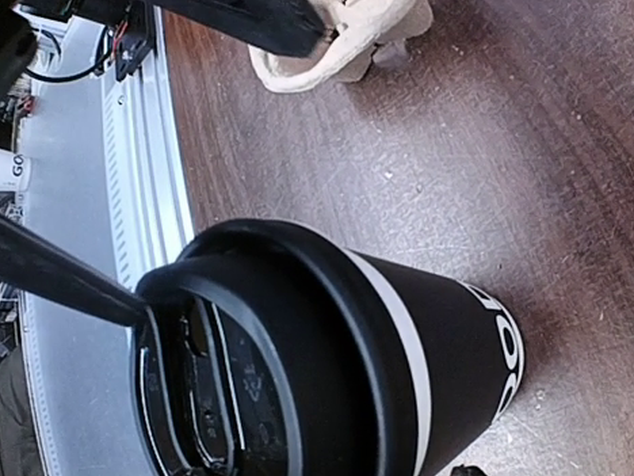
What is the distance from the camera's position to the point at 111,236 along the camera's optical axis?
0.42 m

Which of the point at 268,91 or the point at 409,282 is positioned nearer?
the point at 409,282

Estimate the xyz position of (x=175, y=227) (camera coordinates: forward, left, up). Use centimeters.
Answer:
(34.0, 10.8, 0.9)

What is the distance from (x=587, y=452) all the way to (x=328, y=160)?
18.8 cm

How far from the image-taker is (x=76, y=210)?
1.628 feet

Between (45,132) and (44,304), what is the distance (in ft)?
0.93

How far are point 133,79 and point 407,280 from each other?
1.362 feet

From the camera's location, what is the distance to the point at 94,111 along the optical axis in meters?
0.49

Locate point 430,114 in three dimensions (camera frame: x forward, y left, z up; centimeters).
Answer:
(20.6, -5.3, 5.8)

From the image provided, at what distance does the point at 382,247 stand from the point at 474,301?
7.8 cm

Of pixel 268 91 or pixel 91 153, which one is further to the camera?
pixel 91 153

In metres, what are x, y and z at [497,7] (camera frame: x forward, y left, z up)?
(0.184, -0.083, 0.107)

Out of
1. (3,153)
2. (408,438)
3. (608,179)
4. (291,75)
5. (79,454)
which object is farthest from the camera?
(3,153)

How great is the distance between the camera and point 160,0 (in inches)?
4.83

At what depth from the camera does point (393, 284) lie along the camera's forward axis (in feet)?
0.33

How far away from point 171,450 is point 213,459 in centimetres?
1.8

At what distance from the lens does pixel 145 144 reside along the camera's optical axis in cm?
38.7

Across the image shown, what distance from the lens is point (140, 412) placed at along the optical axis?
0.11 m

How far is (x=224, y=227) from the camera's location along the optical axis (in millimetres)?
105

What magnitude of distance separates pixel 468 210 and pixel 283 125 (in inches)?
5.07

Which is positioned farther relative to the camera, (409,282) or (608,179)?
(608,179)

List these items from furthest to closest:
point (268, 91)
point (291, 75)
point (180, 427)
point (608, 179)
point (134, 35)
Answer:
point (134, 35) > point (268, 91) > point (291, 75) > point (608, 179) > point (180, 427)

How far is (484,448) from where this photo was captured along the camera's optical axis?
0.568 feet
